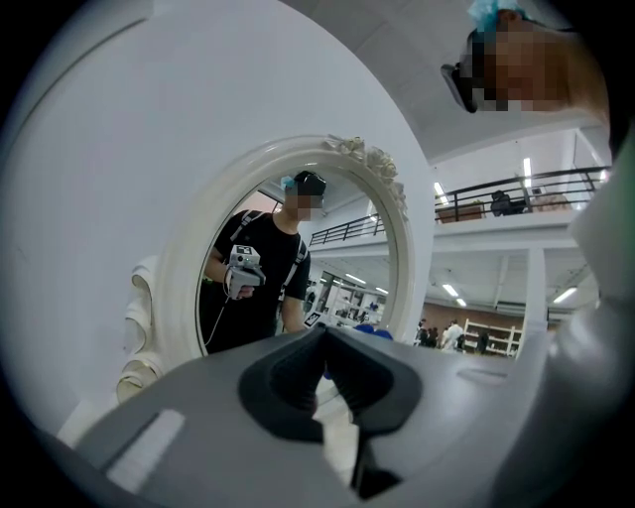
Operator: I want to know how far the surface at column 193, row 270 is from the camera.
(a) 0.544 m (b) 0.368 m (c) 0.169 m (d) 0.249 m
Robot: c
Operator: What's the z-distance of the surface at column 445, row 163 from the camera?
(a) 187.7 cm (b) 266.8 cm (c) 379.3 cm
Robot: b
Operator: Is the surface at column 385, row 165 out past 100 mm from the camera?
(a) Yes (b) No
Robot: a
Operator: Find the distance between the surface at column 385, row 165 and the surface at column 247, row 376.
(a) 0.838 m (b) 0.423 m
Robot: b
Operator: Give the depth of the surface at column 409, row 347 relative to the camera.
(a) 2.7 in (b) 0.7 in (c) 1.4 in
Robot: a
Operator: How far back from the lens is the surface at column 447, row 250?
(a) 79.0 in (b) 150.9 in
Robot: a
